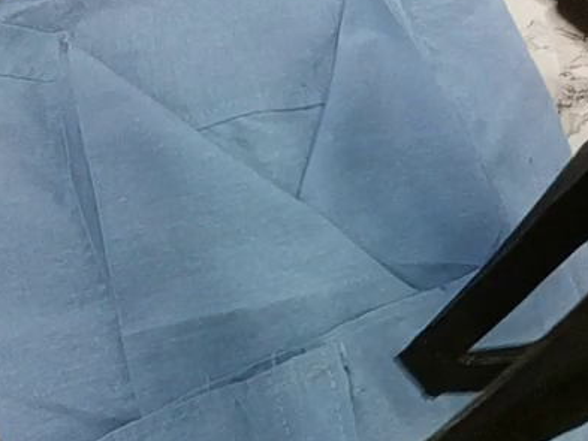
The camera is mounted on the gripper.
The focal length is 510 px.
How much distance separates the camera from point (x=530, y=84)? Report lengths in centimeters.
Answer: 22.4 cm
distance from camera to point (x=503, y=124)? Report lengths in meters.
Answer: 0.216 m
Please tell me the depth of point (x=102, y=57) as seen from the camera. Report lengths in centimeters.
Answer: 19.9 cm
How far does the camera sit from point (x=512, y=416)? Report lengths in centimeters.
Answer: 7.1 cm
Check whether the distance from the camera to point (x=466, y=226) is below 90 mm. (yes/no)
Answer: No
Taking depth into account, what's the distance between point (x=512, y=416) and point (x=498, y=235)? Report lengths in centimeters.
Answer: 12.7 cm
